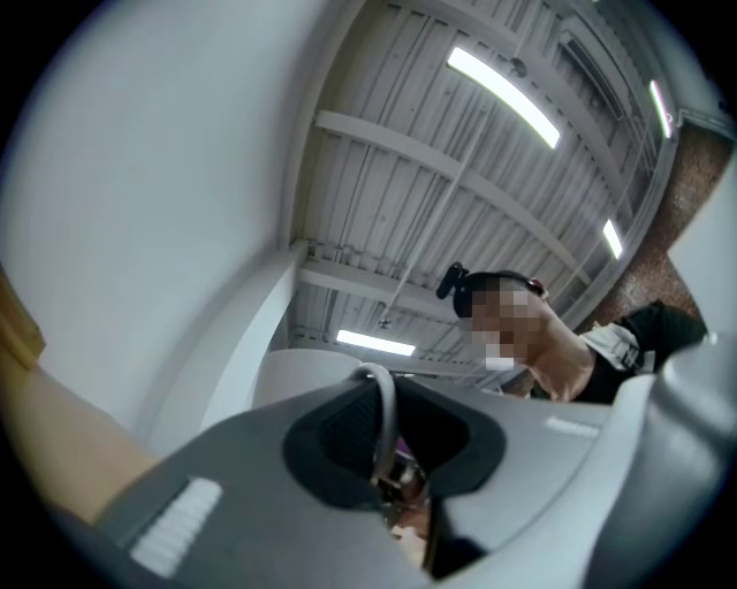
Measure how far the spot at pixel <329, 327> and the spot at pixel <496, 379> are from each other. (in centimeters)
roughly 420.2 cm

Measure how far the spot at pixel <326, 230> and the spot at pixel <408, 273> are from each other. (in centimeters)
roughly 105.4 cm

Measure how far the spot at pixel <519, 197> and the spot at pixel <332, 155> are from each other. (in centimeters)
roughly 218.5 cm

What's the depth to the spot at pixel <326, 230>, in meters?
It's roughly 1.900 m from the lens.

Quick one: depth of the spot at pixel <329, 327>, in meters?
It's 2.955 m away.

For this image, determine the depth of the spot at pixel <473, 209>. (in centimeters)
It's roughly 174.4 cm from the lens.

